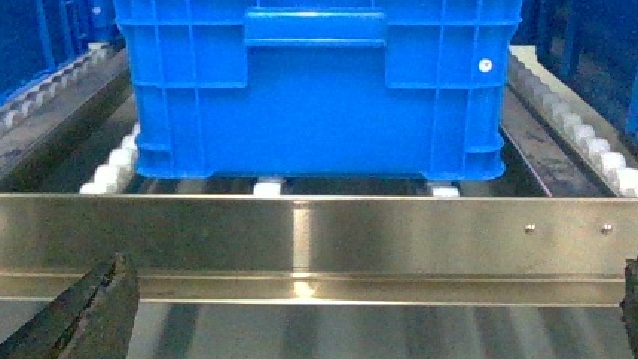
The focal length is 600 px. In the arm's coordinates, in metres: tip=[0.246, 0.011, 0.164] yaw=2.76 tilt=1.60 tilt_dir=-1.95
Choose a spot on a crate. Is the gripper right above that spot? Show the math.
Crate: pixel (319, 51)
Going straight down, the gripper lands: below the picture
Error right in the picture: about -0.016 m
Error up in the picture: about 0.364 m
Picture right, in the arm's axes = (cos(yaw), sin(yaw)) = (cos(2.76), sin(2.76)) = (-0.928, 0.372)
Picture up, in the arm's axes = (-sin(yaw), cos(yaw)) = (-0.372, -0.928)
Move = error right * picture right + error up * picture up = -0.016 * (-0.928, 0.372) + 0.364 * (-0.372, -0.928) = (-0.121, -0.344) m
Target = tip + move = (0.246, 0.011) + (-0.121, -0.344) = (0.125, -0.333) m
Distance to move = sqrt((-0.121)^2 + (-0.344)^2) = 0.365 m
Lined up (within 0.02 m)? 0.365 >= 0.02, so no
